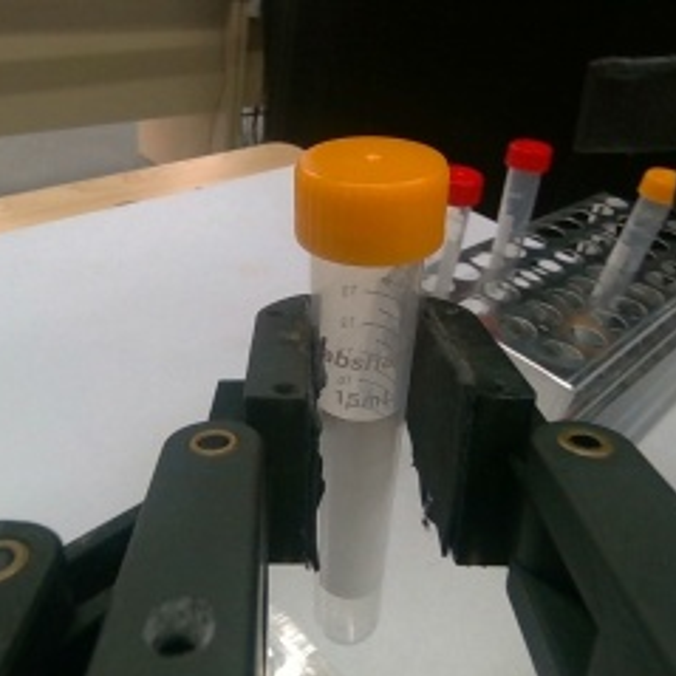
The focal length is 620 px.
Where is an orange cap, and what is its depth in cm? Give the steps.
Pixel: (369, 190)
Opposite edges: (295, 200), (445, 200)
Size in pixels = 445 - 295 = 150 px
Physical size ≈ 1.8 cm
Depth = focal length · physical size / size in pixels = 620 · 1.8 / 150 = 7.4 cm
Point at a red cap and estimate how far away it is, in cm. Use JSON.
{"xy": [527, 154], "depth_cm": 31.3}
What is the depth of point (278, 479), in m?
0.08
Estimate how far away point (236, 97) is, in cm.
179.6
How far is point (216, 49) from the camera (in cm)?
173.6
